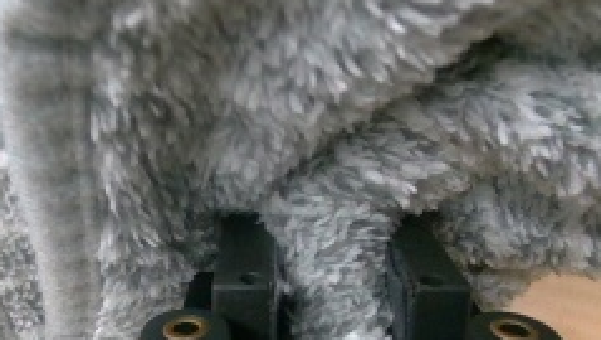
Where along the depth axis is the fluffy grey microfibre cloth located at (385, 84), counting from the camera in centimeters? Digits only. Answer: 7.9
Camera distance of the spot at (66, 195) in centimeters? Digits only. Answer: 8.6
distance camera the spot at (448, 86)
Report lengths in centimeters. Digits only. Answer: 8.5
